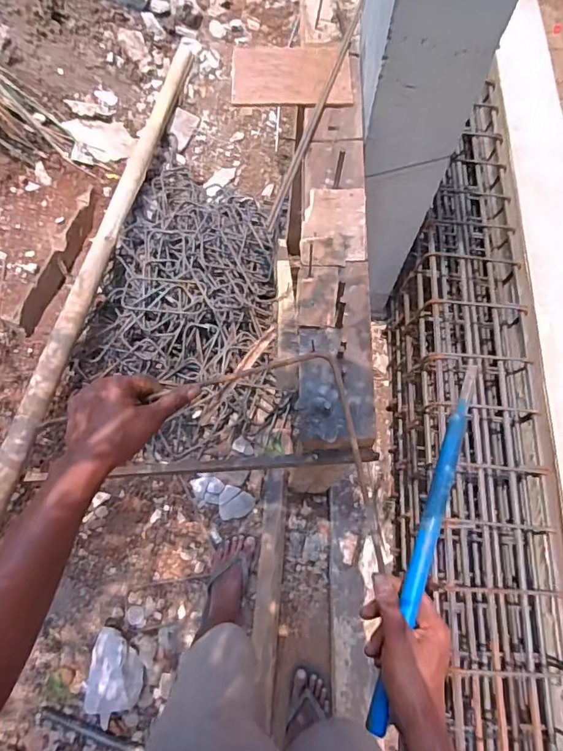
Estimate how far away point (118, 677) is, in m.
1.118
